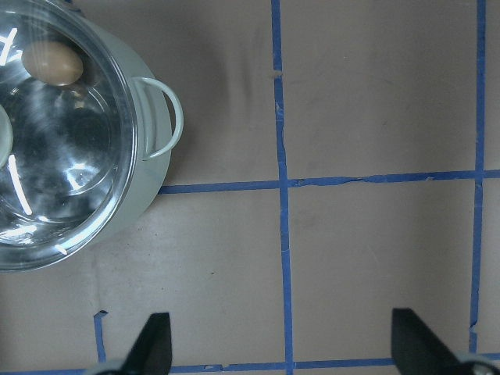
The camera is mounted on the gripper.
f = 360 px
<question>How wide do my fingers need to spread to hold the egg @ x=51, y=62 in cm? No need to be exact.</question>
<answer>4 cm.</answer>
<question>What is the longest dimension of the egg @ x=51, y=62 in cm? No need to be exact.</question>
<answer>6 cm.</answer>
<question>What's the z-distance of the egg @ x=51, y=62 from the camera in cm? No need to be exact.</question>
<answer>36 cm.</answer>
